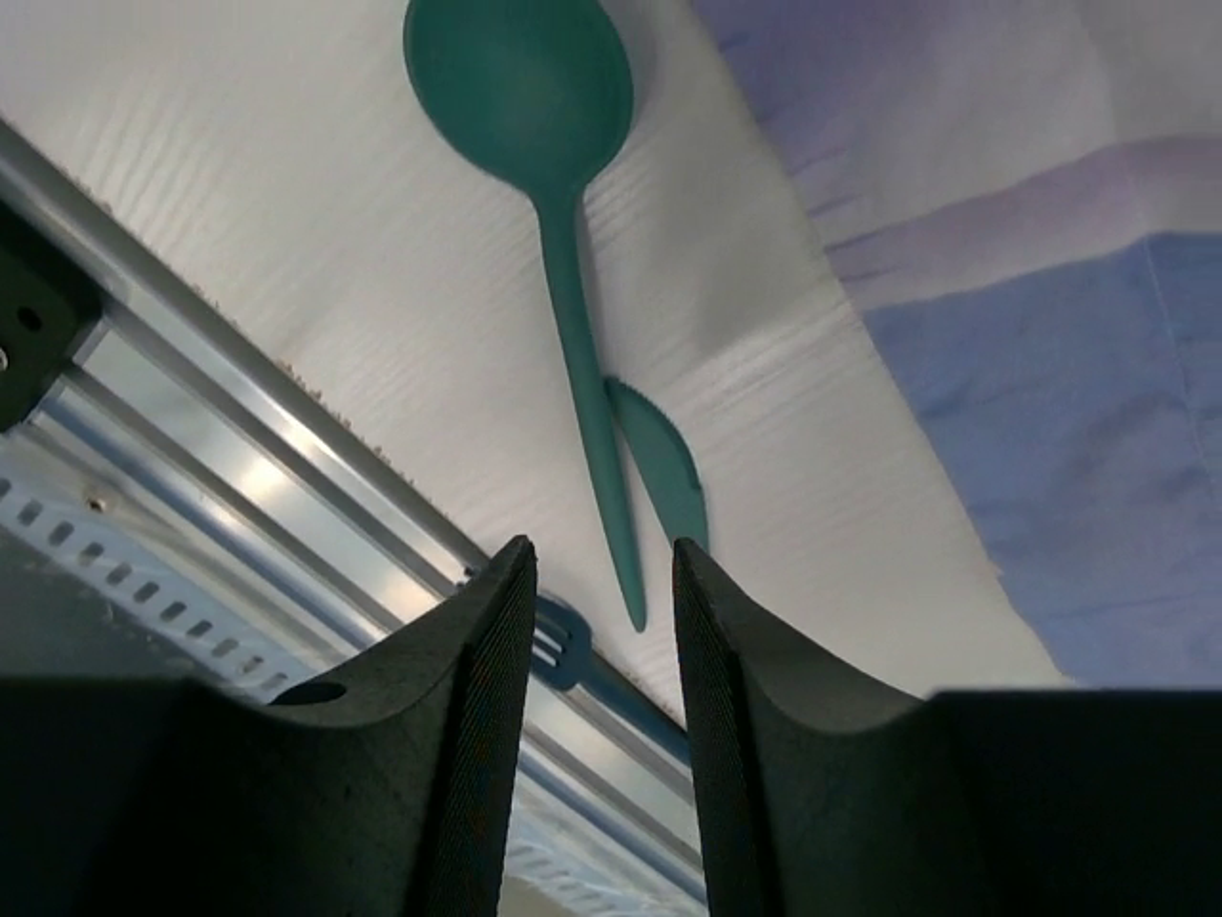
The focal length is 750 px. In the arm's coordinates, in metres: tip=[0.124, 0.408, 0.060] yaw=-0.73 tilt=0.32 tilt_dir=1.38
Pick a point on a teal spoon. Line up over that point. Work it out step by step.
Teal spoon: at (524, 81)
Spot straight below the gripper: (634, 426)
Offset right in the picture ≈ -0.020 m
Offset up in the picture ≈ 0.078 m
Picture right, in the arm's axes = (cos(yaw), sin(yaw)) = (cos(-0.73), sin(-0.73)) = (0.745, -0.667)
Picture up, in the arm's axes = (-sin(yaw), cos(yaw)) = (0.667, 0.745)
Move = offset right × picture right + offset up × picture up = -0.020 × (0.745, -0.667) + 0.078 × (0.667, 0.745) = (0.037, 0.071) m
Target = tip + move = (0.124, 0.408) + (0.037, 0.071) = (0.161, 0.479) m
Distance to move = √(0.037² + 0.071²) = 0.080 m
Lined up already (within 0.02 m)? 0.080 ≥ 0.02, so no
